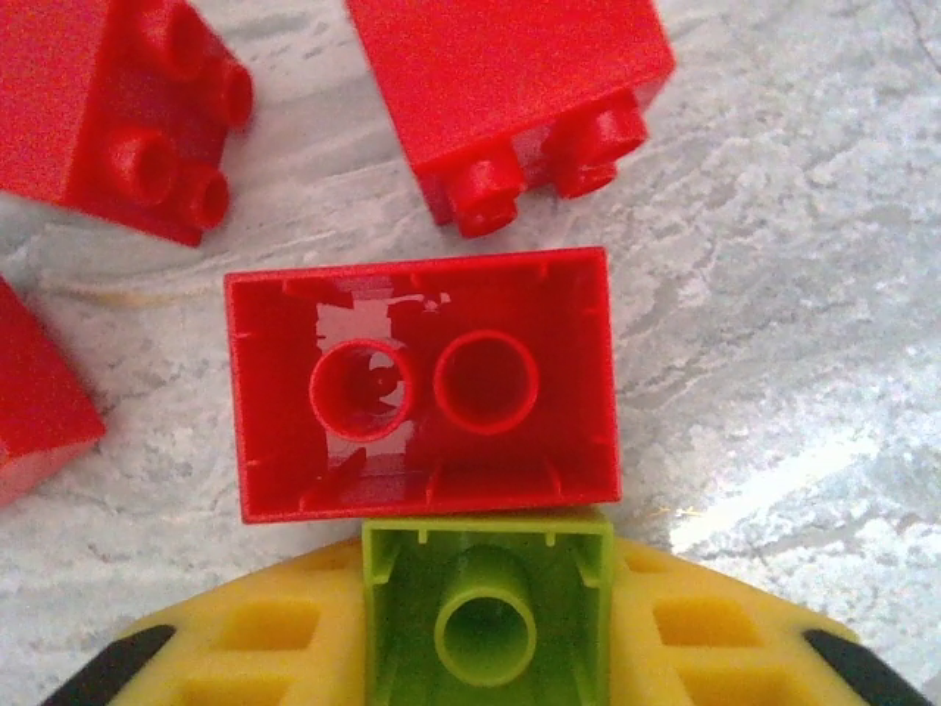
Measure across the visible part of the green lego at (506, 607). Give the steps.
Actual span: about 2.9 cm
Endpoints: (366, 607), (609, 607)
Span in the image = 609 - 366 = 243 px
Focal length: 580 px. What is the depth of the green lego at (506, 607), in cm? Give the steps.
Depth = focal length * actual span / span in the image = 580 * 2.9 / 243 = 6.9 cm
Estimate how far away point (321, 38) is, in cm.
9.4
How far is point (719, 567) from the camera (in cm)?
9.5
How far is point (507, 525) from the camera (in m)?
0.070
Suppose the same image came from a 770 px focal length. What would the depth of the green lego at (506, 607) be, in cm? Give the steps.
Depth = focal length * actual span / span in the image = 770 * 2.9 / 243 = 9.2 cm
